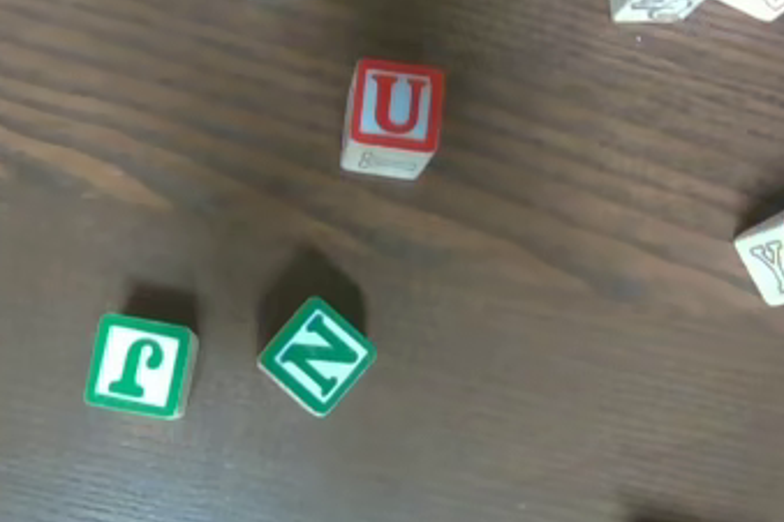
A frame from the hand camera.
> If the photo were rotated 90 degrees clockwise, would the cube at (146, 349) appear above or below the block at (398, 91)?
Above.
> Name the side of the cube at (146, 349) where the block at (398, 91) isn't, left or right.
Left.
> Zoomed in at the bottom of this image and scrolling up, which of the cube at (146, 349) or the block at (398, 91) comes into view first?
The cube.
